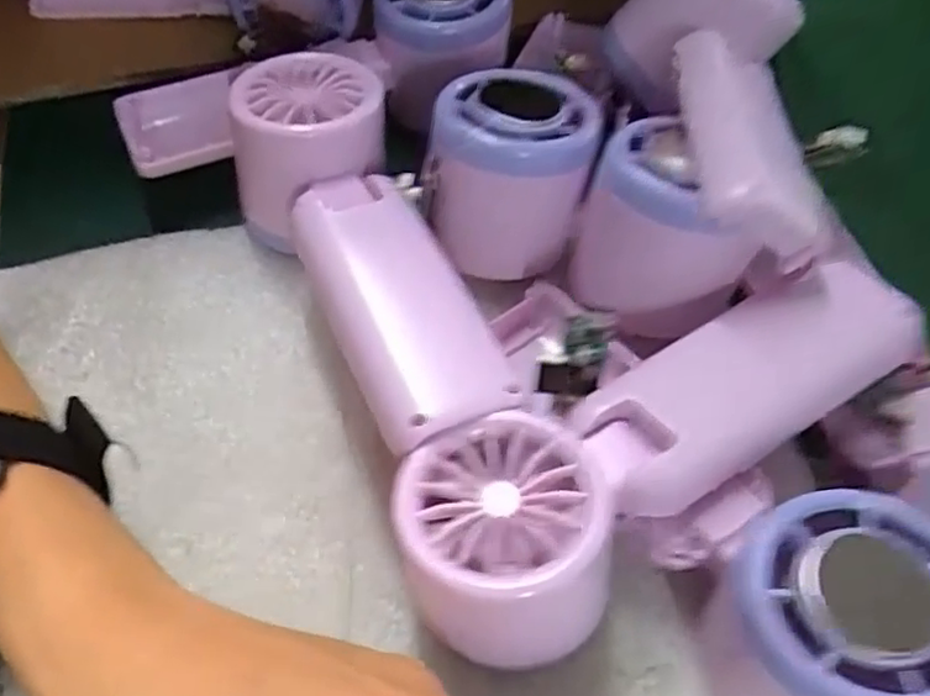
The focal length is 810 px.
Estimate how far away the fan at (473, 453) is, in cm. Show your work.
Opposite edges: (383, 175), (545, 664)
Real span ~ 16.1 cm
Span in pixels = sqrt((545 - 383)**2 + (664 - 175)**2) = 515 px
Distance = focal length * real span / span in pixels = 810 * 16.1 / 515 = 25.3 cm
